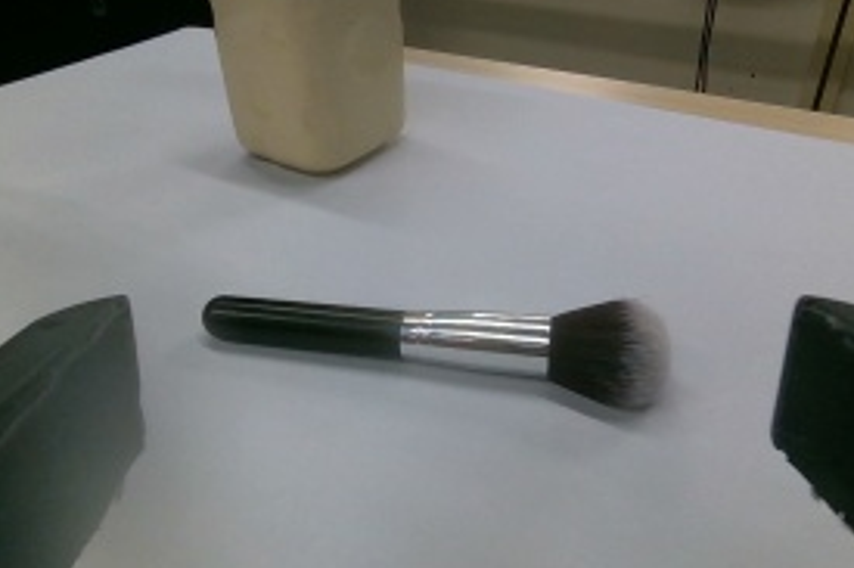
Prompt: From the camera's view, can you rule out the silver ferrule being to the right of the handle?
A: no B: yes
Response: A

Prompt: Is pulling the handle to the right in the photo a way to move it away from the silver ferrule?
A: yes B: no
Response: B

